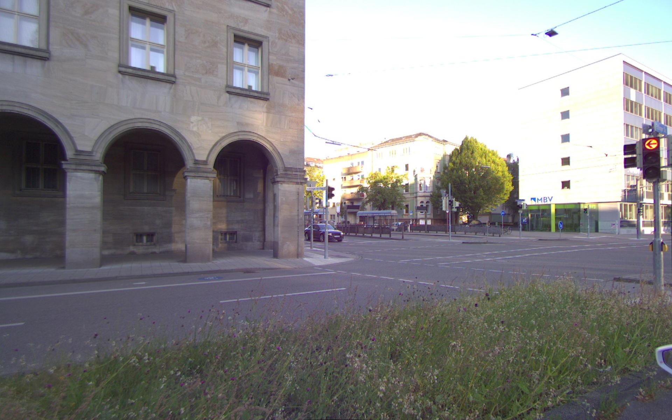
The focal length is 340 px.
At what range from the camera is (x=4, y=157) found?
13.0 metres

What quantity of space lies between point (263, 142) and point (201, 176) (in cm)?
282

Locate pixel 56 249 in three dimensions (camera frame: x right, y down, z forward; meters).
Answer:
(-11.20, 1.40, 13.69)

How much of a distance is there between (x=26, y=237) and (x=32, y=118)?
4.83 metres

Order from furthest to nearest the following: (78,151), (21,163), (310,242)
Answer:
(310,242)
(21,163)
(78,151)

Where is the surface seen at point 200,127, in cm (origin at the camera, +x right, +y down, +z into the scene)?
(-529, -313, 1321)

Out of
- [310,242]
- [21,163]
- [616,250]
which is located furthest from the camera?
[310,242]

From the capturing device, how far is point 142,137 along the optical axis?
1524 centimetres

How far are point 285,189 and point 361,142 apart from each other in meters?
63.7

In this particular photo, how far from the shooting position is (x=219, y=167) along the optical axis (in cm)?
1716

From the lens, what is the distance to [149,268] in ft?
36.7

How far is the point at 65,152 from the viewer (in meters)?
11.1

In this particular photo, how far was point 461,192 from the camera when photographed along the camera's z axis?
55434 mm

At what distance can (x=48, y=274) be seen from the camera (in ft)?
32.1

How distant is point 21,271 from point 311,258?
9.43m

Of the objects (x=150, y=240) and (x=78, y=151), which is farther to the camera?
(x=150, y=240)

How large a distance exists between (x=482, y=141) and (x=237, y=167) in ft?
177

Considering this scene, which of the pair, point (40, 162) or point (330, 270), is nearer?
point (330, 270)

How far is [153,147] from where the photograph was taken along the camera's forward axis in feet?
51.0

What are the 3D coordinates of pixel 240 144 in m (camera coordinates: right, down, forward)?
(-4.95, -3.30, 17.43)

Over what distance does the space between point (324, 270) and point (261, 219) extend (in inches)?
287

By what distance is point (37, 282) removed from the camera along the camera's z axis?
31.0 ft

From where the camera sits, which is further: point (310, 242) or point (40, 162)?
point (310, 242)
